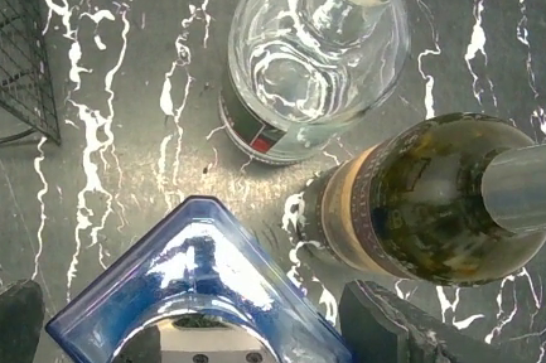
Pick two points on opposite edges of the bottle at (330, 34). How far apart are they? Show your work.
Physical size ≈ 8.6 cm
Edge pixels: (237, 8), (406, 56)
Apparent size = √((406 - 237)² + (56 - 8)²) = 176 px
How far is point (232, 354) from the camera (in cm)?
10.4
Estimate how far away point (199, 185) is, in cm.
40.5
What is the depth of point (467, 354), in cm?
9.1
